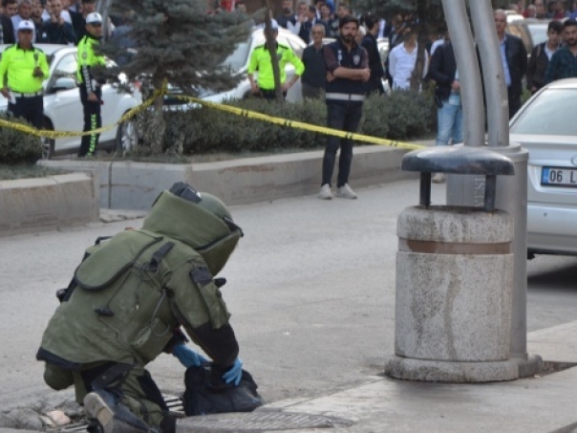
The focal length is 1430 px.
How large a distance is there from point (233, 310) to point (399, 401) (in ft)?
9.97

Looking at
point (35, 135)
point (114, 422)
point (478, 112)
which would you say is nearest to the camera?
point (114, 422)

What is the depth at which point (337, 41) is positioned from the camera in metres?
15.1

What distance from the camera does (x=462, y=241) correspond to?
6.75m

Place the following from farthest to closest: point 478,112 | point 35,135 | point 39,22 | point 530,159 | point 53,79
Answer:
point 39,22 → point 53,79 → point 35,135 → point 530,159 → point 478,112

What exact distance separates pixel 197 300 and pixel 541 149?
5.09 meters

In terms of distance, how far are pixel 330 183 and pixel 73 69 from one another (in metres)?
5.35

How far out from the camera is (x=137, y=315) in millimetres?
5789

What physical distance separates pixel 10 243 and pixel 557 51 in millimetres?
8641

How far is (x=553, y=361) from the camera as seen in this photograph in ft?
24.5

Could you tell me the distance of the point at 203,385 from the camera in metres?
6.14

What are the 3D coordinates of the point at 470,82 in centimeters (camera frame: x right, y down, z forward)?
(90, -66, 707)

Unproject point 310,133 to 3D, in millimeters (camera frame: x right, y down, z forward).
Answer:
(260, -964, 16580)

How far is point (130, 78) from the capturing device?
49.3 feet

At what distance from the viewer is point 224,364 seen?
5959mm

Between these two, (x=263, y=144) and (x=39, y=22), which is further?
(x=39, y=22)

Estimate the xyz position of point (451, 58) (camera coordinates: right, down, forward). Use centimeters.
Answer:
(184, -178, 1614)

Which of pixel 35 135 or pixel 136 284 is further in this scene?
pixel 35 135

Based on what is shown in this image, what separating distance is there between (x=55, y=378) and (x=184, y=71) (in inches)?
361

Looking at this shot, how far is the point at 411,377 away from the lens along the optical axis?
688cm

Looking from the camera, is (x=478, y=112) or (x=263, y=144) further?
(x=263, y=144)

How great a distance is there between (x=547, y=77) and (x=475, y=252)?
11.8 meters

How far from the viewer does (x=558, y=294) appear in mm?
10507
